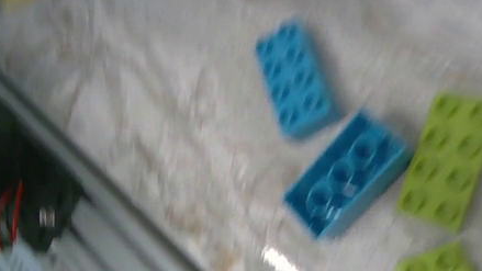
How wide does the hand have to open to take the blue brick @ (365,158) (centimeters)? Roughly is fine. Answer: 4
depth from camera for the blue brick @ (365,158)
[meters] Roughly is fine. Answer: 0.21
